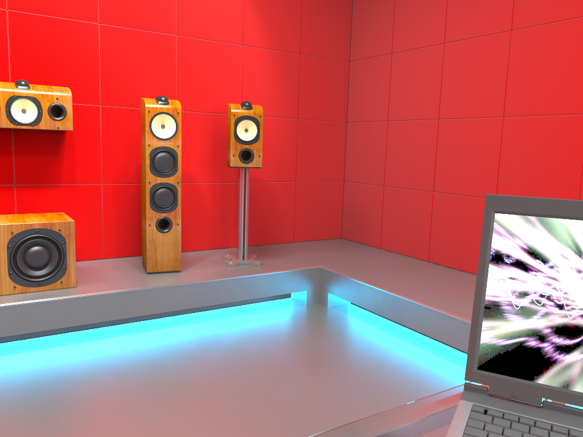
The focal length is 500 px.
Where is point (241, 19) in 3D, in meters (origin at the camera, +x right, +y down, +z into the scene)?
(-0.36, -1.44, 3.64)

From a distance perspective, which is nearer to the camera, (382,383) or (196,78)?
(382,383)

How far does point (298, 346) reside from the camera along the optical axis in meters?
2.64

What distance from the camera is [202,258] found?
347 cm

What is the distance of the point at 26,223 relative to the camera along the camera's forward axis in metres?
2.52

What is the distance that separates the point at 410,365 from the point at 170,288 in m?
1.33

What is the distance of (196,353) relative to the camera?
2.50 meters

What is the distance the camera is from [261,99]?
12.5 feet

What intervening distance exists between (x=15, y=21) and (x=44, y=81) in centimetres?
35

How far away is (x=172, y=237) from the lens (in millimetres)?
3026

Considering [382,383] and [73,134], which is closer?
[382,383]

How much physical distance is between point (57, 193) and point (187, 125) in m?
0.96

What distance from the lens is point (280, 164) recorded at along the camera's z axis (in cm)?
399

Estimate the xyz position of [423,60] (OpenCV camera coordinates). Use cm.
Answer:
(93, -111, 354)

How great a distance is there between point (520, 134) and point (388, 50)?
1.32 meters

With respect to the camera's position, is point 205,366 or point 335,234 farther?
point 335,234

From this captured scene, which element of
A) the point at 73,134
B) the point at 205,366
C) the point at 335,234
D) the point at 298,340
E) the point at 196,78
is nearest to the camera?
the point at 205,366

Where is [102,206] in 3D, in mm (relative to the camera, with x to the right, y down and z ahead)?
(-1235, -80, 3305)

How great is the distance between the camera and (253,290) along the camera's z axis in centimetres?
308

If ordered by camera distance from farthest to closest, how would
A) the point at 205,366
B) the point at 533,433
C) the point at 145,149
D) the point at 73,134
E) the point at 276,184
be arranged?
the point at 276,184, the point at 73,134, the point at 145,149, the point at 205,366, the point at 533,433

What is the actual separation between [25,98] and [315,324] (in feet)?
6.77

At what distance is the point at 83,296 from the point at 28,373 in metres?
0.45

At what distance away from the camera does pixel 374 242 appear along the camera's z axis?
4066mm
